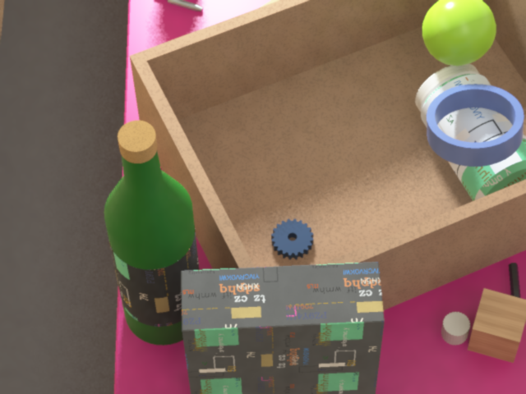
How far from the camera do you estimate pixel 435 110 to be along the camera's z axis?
1403 millimetres

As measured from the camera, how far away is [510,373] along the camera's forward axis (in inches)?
54.22

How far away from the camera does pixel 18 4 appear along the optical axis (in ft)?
9.091

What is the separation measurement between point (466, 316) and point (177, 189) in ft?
1.069

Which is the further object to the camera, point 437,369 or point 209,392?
point 437,369

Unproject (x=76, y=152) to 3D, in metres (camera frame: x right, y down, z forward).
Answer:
(-0.329, -0.079, 2.595)

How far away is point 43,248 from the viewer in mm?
2494

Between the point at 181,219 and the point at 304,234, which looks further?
the point at 304,234

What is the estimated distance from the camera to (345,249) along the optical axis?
4.744ft

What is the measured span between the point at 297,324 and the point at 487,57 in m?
0.500

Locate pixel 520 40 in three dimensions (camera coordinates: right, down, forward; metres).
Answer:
(0.266, -0.162, 1.518)

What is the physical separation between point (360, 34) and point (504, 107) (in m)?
0.205

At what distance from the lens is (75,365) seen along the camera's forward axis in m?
2.378

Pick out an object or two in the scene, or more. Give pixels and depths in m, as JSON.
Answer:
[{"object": "gear", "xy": [295, 245], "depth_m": 1.438}]

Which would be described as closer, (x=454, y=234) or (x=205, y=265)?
(x=454, y=234)

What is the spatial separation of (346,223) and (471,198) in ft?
0.412

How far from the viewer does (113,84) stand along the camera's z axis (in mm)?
2670

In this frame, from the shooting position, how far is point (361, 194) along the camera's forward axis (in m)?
1.478
